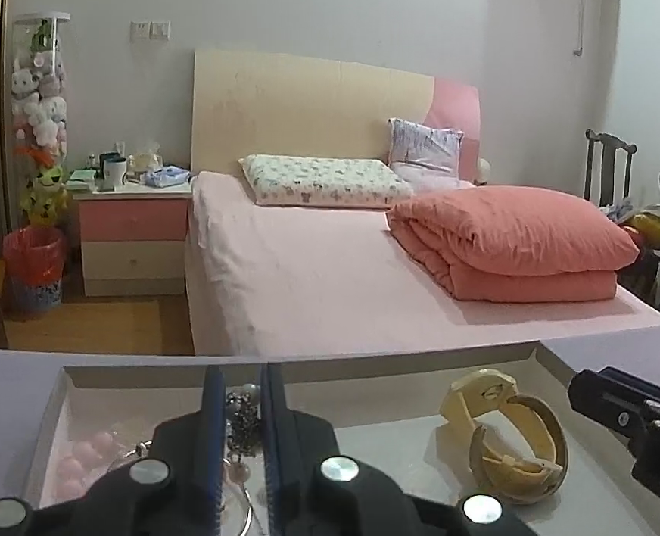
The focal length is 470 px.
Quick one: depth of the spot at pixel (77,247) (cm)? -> About 177.1 cm
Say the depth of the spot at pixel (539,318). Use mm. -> About 1179 mm
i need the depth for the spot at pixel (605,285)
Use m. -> About 1.310 m
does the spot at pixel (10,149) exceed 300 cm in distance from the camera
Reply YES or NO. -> NO
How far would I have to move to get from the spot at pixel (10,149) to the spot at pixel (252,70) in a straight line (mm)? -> About 1125 mm
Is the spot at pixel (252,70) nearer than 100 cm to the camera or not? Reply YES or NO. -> NO
